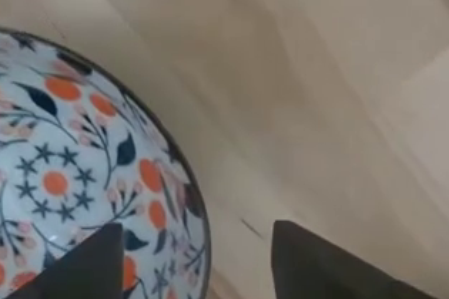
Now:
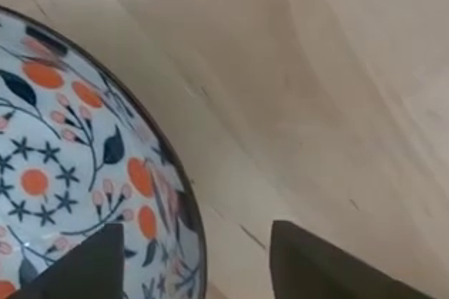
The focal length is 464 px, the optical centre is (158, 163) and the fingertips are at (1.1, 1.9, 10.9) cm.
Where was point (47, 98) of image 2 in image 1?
[67, 109]
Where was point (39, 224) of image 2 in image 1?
[60, 220]
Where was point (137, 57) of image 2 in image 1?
[143, 70]
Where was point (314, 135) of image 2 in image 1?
[301, 136]
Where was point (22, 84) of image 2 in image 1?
[44, 97]
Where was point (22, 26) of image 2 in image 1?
[53, 51]
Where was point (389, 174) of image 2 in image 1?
[370, 168]
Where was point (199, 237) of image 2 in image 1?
[204, 222]
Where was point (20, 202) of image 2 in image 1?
[43, 201]
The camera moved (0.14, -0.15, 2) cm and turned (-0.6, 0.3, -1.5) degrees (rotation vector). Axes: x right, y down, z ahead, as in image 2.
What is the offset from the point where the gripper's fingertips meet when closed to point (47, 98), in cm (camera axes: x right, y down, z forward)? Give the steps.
In image 1: (67, 109)
Lens distortion: small
With the camera's turn undone = (67, 109) rotated by (0.6, -0.3, 1.5) degrees = (66, 102)
Disparity in x = 66 − 47 = 19 px
Pixels from centre = 66 − 158 = -92 px
Depth = (focal length × move right − pixels from centre × move ahead) ÷ disparity = (464 × 0.14 − (-92) × 2) ÷ 19 = (64.96 − (-184)) ÷ 19 = 248.96 ÷ 19 = 13.1 cm
Right of the camera = (x − centre x) × depth ÷ focal length = (47 − 158) × 13.1 ÷ 464 = -3.1 cm
Down from the camera = (y − centre y) × depth ÷ focal length = (98 − 163) × 13.1 ÷ 464 = -1.8 cm
Offset = (right, down, depth) − fingertips = (-3.1, -1.8, 13.1) − (1.1, 1.9, 10.9) = (-4.2, -3.7, 2.2) cm
Between the fingers? no
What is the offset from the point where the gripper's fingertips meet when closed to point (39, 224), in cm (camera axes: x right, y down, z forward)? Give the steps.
In image 1: (60, 220)
Lens distortion: small
With the camera's turn undone = (60, 220) rotated by (0.6, -0.3, 1.5) degrees = (56, 213)
Disparity in x = 56 − 39 = 17 px
Pixels from centre = 56 − 158 = -102 px
Depth = (focal length × move right − pixels from centre × move ahead) ÷ disparity = (464 × 0.14 − (-102) × 2) ÷ 17 = (64.96 − (-204)) ÷ 17 = 268.96 ÷ 17 = 15.8 cm
Right of the camera = (x − centre x) × depth ÷ focal length = (39 − 158) × 15.8 ÷ 464 = -4.1 cm
Down from the camera = (y − centre y) × depth ÷ focal length = (224 − 163) × 15.8 ÷ 464 = 2.1 cm
Offset = (right, down, depth) − fingertips = (-4.1, 2.1, 15.8) − (1.1, 1.9, 10.9) = (-5.2, 0.2, 4.9) cm
Between the fingers? no
